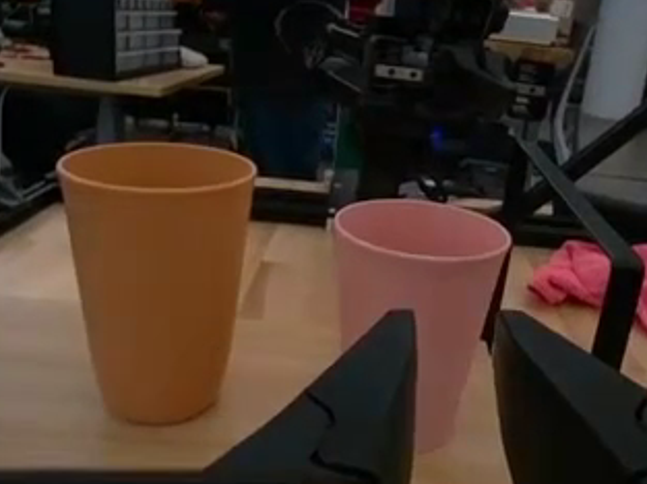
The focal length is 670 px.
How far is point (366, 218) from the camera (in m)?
0.33
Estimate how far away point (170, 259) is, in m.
0.28
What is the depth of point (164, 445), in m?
0.30
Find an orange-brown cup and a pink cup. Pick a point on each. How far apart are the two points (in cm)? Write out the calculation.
Orange-brown cup: pixel (160, 195), depth ≈ 26.8 cm
Pink cup: pixel (416, 276), depth ≈ 27.8 cm
Gap across the image ≈ 10.8 cm
Depth gap = 27.8 - 26.8 = 1.0 cm
Straight-line distance = sqrt(gap across the image^2 + depth gap^2) = sqrt(10.8^2 + 1.0^2) = 10.8 cm
